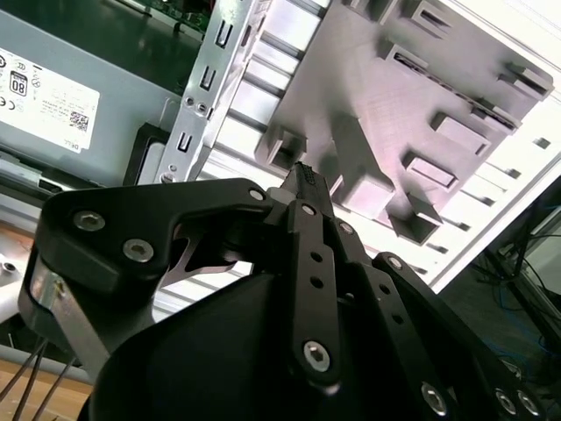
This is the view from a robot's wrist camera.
(1) Of pixel (450, 29) and pixel (322, 91), which has the smaller depth?
Solution: Pixel (450, 29).
(2) how far is pixel (322, 91) from pixel (512, 160) in real life
Solution: 22.0 centimeters.
(3) What depth would a depth sensor at the camera report for pixel (443, 387)?
Solution: 6.9 centimeters.
(4) Out of pixel (413, 303) and pixel (548, 176), which one is the farther away?
Solution: Pixel (548, 176).
